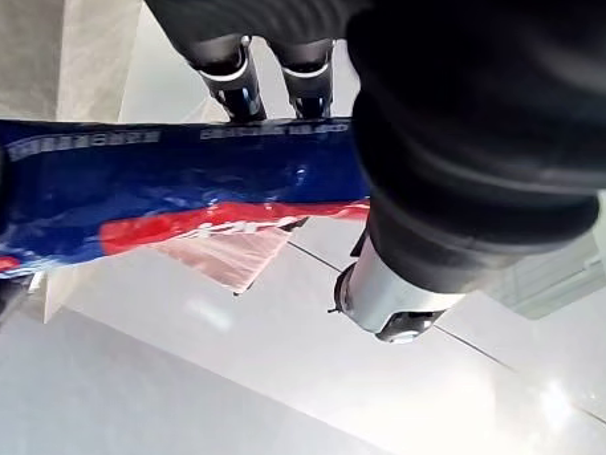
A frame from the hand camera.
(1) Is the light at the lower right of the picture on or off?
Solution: The light appears to be on, as it is glowing brightly.
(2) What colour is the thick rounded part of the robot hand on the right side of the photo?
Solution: Black
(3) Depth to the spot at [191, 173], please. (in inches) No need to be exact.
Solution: 6 inches
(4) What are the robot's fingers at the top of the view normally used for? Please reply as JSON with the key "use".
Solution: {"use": "gripping and holding objects"}
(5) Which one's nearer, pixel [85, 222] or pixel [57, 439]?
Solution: pixel [85, 222]
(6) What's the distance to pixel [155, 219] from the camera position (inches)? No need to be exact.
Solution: 6 inches
